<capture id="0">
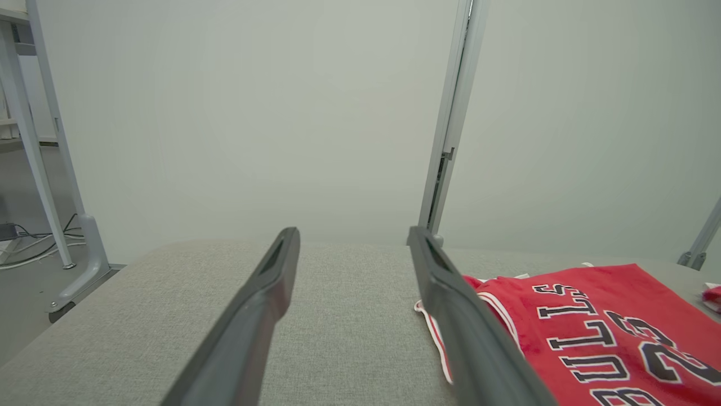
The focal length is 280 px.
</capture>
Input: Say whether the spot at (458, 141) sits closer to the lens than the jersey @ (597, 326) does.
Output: no
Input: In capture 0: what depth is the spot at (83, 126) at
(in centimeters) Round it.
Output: 65 cm
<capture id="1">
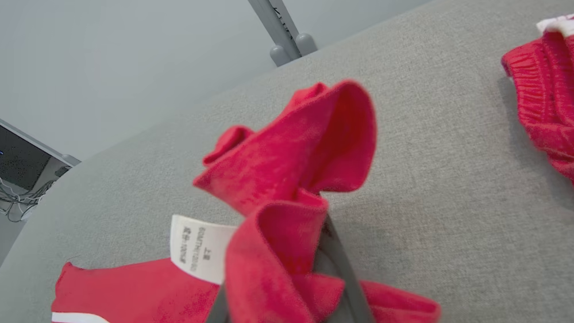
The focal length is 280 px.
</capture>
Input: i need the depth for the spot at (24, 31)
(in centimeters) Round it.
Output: 68 cm
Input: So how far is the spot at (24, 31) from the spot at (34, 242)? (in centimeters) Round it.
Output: 55 cm
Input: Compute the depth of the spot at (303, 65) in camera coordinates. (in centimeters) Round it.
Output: 35 cm
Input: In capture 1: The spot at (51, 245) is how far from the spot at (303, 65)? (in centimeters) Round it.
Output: 48 cm
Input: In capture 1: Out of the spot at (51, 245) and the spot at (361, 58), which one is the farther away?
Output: the spot at (51, 245)
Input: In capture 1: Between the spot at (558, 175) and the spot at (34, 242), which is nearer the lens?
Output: the spot at (558, 175)
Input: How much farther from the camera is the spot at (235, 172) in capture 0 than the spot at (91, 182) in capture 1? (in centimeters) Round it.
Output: 25 cm
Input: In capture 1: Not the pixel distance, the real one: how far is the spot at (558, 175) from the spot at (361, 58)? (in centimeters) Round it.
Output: 20 cm
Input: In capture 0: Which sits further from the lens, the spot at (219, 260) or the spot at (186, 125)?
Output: the spot at (186, 125)
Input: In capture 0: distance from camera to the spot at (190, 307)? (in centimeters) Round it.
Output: 30 cm
